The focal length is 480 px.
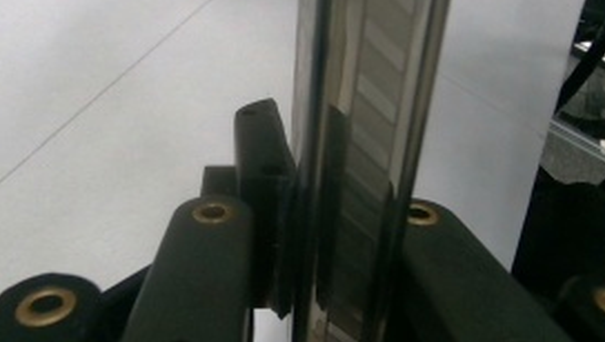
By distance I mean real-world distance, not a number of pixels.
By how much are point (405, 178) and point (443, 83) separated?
23.9 centimetres

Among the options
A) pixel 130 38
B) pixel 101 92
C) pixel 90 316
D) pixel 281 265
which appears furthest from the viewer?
pixel 130 38

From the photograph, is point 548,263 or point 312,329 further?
point 548,263

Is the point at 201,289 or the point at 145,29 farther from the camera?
the point at 145,29

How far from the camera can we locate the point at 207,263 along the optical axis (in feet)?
0.22

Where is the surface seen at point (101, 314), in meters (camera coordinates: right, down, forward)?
(-0.027, 0.019, 0.062)

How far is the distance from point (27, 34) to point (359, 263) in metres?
0.22

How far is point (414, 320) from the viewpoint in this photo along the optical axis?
69 millimetres

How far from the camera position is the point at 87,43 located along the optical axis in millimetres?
228

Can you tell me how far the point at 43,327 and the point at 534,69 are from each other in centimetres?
33.2

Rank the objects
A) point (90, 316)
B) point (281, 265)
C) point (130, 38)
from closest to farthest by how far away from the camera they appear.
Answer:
point (90, 316) < point (281, 265) < point (130, 38)

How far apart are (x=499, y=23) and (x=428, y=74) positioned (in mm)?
316

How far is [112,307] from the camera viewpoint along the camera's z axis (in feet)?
0.21

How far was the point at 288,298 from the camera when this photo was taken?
0.09 meters

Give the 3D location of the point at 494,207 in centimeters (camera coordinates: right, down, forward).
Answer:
(9.5, 1.8, 25.0)

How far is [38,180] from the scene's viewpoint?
184 mm

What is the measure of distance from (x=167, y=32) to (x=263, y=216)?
188 mm

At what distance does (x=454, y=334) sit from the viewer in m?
0.06

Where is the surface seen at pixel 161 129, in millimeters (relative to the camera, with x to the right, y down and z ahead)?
(-64, -19, 214)

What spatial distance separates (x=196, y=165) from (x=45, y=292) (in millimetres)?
149

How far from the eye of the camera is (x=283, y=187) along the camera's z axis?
88mm

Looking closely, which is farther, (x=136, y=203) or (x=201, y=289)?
(x=136, y=203)

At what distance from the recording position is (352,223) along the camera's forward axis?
0.07m
